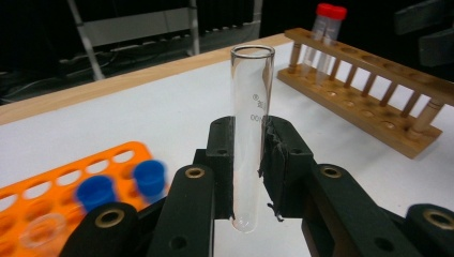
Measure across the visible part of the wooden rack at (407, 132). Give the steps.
Physical span ≈ 21.4 cm
Opposite edges: (287, 68), (432, 120)
Span in pixels = √((432 − 287)² + (120 − 68)²) = 154 px
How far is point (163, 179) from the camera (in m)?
0.114
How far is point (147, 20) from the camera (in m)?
1.584
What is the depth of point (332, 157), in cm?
28.0
